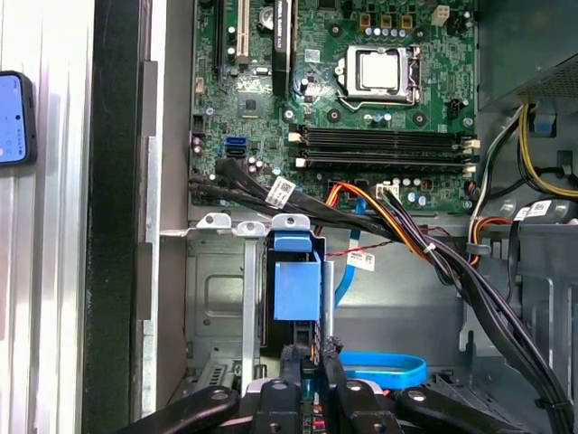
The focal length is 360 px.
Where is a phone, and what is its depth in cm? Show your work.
Position in the image: (16, 99)
Endpoints: (18, 72), (18, 164)
Apparent span = 164 - 72 = 92 px
Real span ≈ 7.7 cm
Depth = focal length × real span / apparent span = 360 × 7.7 / 92 = 30.1 cm
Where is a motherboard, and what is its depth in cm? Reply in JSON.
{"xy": [320, 92], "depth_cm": 30.4}
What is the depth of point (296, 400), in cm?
10.4
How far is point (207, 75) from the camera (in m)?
0.300
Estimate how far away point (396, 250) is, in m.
0.323
